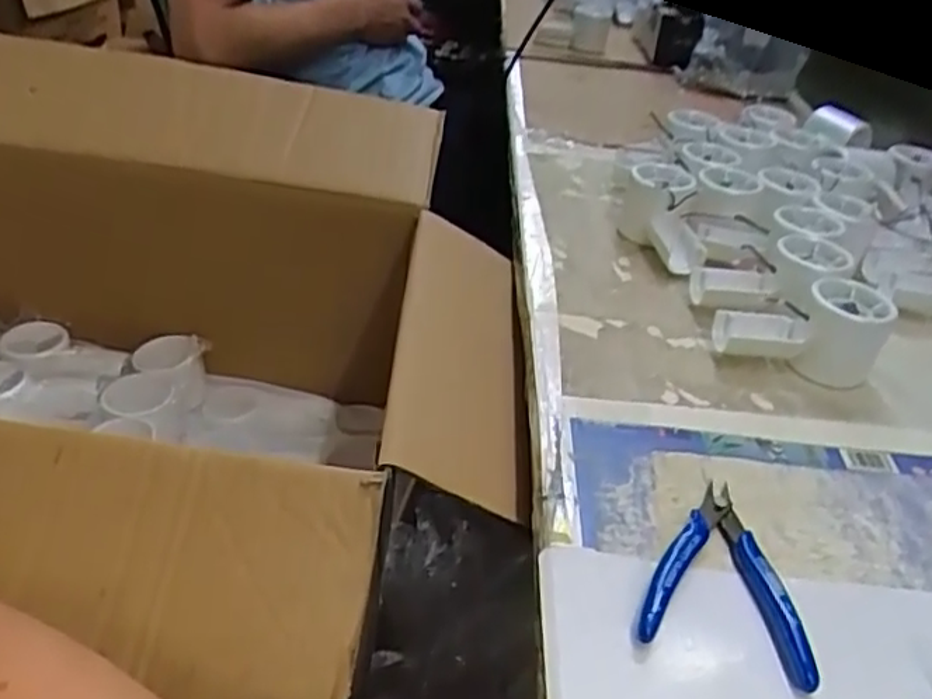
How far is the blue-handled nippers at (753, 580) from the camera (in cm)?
39.9
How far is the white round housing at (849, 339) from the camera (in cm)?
56.1
